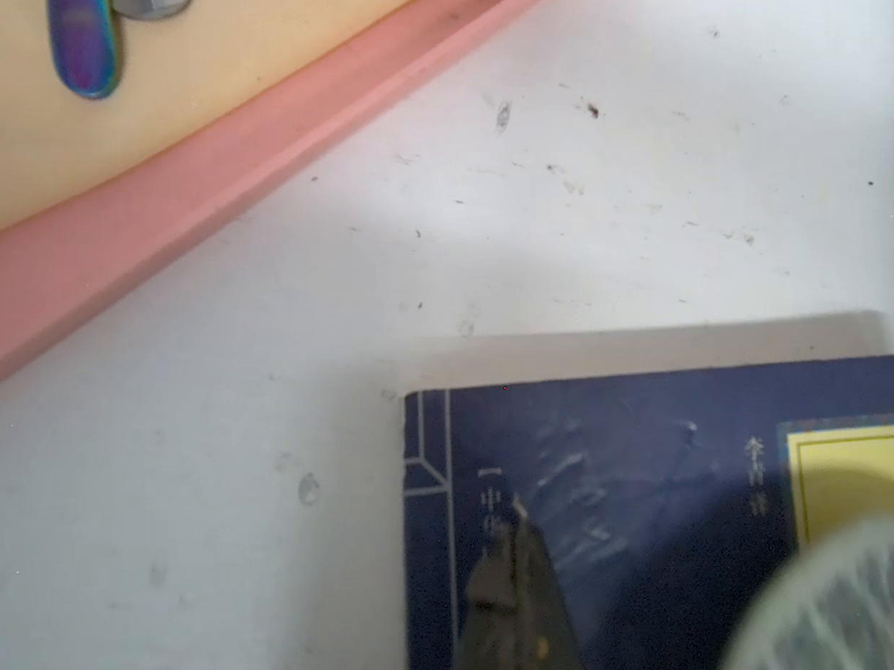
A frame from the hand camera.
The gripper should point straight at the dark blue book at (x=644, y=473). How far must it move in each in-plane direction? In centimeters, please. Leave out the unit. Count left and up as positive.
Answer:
[-2.5, 1.5]
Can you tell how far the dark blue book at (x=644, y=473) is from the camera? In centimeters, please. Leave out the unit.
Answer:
9.2
